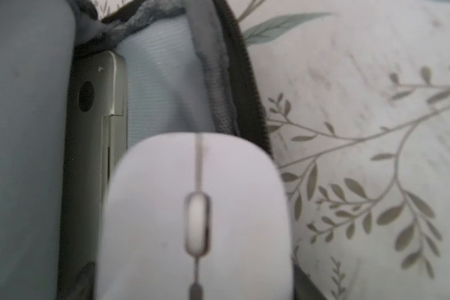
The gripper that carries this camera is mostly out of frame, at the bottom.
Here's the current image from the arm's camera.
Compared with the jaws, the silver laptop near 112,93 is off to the left.
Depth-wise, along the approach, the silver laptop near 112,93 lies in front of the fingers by 66 mm.
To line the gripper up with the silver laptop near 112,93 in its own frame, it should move 40 mm left and 39 mm up.
